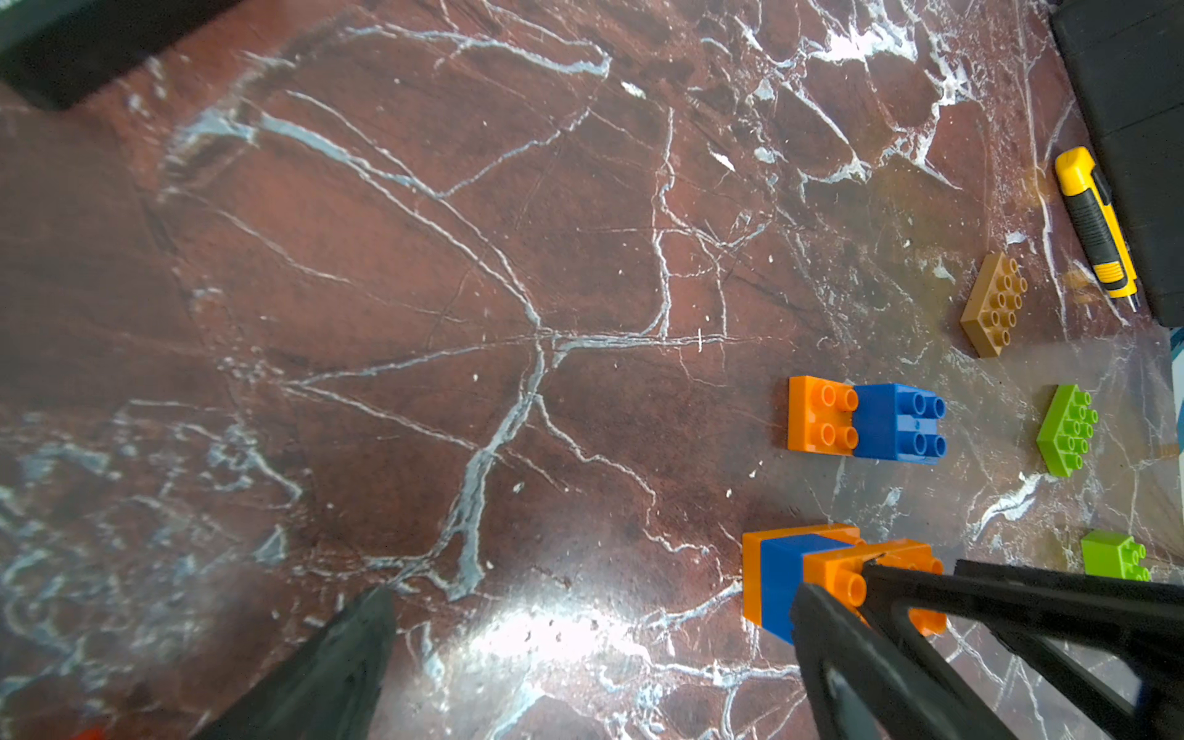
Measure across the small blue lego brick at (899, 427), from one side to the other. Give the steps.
Physical size ≈ 3.1 cm
Edge pixels: (897, 460), (902, 385)
Apparent size = sqrt((902 - 897)^2 + (460 - 385)^2) = 75 px
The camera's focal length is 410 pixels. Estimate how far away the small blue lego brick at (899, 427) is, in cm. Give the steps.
Distance from the camera = focal length * physical size / apparent size = 410 * 3.1 / 75 = 16.9 cm
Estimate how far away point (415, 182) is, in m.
0.129
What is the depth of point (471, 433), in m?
0.130
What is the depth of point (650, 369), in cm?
16.1
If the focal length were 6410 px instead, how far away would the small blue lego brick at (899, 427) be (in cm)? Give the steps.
Distance from the camera = focal length * physical size / apparent size = 6410 * 3.1 / 75 = 264.9 cm
